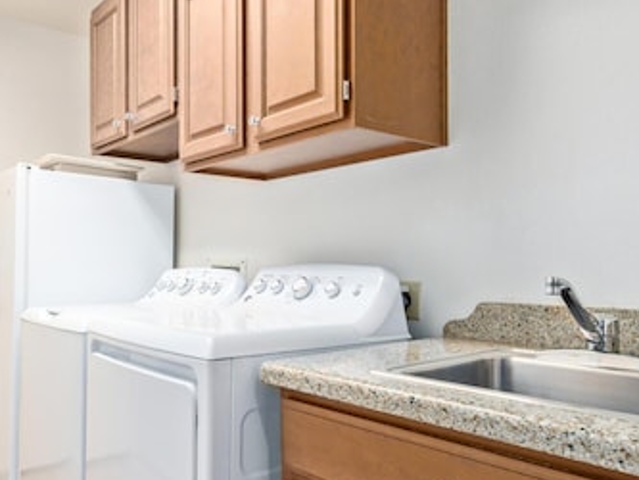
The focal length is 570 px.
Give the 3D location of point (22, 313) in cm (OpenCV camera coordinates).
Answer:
(-113, 28, 204)

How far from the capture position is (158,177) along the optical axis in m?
2.82

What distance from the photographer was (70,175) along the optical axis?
7.40 feet

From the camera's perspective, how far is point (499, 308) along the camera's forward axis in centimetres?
142

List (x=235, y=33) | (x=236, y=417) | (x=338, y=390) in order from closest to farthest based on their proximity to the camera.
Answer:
1. (x=338, y=390)
2. (x=236, y=417)
3. (x=235, y=33)

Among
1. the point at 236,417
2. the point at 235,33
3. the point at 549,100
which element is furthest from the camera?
the point at 235,33

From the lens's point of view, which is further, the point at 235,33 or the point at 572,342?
the point at 235,33

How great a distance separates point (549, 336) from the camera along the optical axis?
133cm

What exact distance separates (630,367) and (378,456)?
497 millimetres

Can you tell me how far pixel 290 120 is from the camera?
4.85 feet

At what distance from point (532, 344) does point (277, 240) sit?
1.00 meters

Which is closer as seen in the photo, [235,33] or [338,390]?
[338,390]

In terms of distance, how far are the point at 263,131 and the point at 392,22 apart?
1.37 feet

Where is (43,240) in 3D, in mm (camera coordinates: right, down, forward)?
(-1098, 5, 2152)

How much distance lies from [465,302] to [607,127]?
0.51 m

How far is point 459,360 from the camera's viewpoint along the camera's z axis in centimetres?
119

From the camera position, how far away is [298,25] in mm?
1464

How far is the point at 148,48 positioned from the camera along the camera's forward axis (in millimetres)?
2124

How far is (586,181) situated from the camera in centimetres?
132

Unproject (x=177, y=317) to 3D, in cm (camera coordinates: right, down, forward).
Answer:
(-40, 22, 153)

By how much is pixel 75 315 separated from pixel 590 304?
4.54ft

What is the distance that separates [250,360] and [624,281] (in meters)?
0.80

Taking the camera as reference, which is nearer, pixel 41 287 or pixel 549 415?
pixel 549 415
